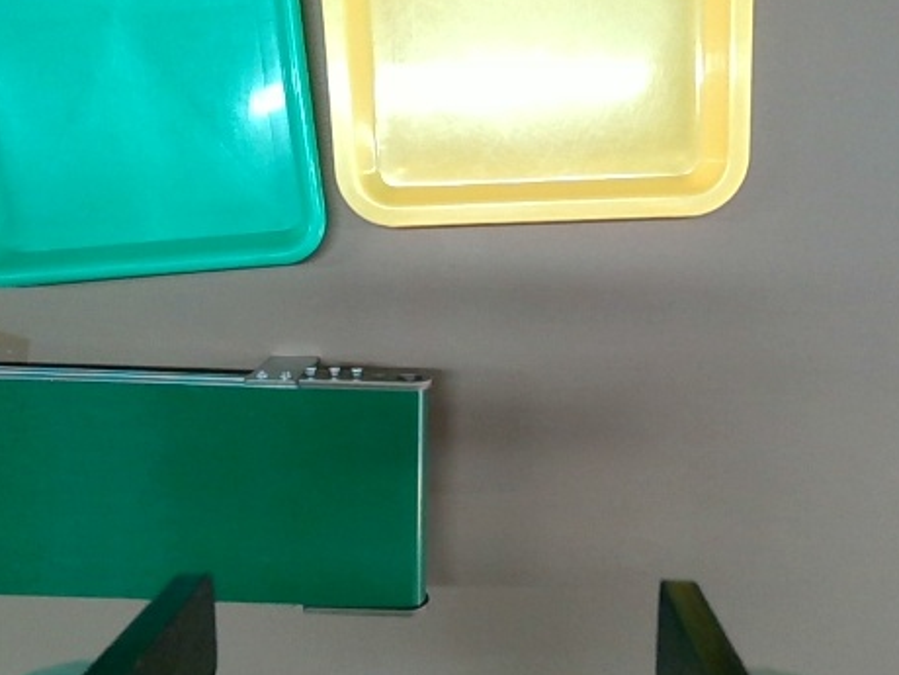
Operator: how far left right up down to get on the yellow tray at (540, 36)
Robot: Translate 0.045 meters right and 0.207 meters up.
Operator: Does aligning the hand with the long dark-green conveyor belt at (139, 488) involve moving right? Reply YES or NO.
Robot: NO.
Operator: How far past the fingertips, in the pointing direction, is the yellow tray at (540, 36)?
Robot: That'd be 0.355 meters.
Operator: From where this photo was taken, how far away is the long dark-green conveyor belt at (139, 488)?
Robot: Roughly 0.480 meters.
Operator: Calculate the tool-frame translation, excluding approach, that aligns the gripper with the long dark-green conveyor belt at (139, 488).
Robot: It's 0.212 meters left and 0.083 meters down.
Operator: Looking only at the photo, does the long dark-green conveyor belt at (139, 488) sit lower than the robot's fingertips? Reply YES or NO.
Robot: NO.
